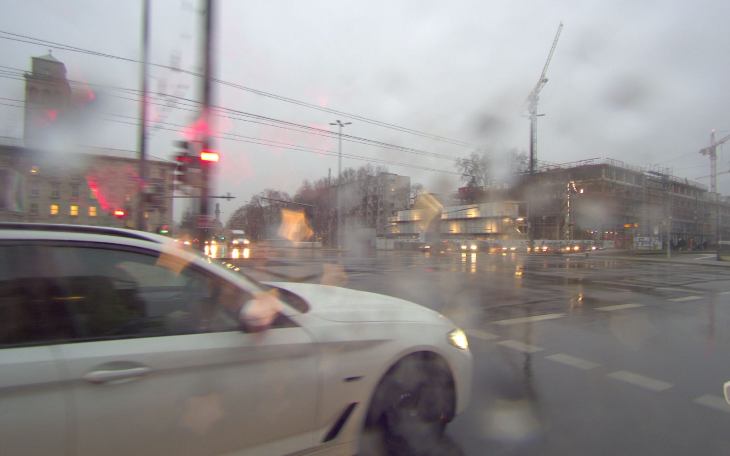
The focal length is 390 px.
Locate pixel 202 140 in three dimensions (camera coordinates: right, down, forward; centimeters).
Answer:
(-407, -211, 984)

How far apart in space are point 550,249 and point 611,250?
19.8 ft

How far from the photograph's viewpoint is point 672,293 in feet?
32.8

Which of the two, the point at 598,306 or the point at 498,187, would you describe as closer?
the point at 598,306

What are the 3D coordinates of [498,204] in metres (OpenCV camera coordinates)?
(23.96, -4.12, 71.15)

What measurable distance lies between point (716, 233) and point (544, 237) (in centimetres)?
4991

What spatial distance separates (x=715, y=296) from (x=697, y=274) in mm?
1417

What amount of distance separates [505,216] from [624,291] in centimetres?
6531

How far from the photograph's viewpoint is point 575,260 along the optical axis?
3340cm

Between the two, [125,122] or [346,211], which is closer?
[125,122]

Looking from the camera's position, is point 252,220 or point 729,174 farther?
point 729,174

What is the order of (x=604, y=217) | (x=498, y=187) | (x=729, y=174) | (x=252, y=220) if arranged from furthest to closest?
(x=498, y=187) > (x=604, y=217) > (x=729, y=174) > (x=252, y=220)

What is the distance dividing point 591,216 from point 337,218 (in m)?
33.1

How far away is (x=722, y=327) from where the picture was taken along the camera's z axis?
23.3 meters

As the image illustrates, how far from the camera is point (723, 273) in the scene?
2348cm

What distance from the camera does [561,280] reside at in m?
39.5

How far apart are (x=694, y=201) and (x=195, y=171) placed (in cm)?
2869

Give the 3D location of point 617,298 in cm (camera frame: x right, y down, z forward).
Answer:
(570, 153, 891)

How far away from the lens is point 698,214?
2439cm

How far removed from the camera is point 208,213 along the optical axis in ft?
32.5

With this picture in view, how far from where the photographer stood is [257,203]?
17140 mm

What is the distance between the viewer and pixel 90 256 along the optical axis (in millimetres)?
1768

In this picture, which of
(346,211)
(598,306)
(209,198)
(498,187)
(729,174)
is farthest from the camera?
(498,187)
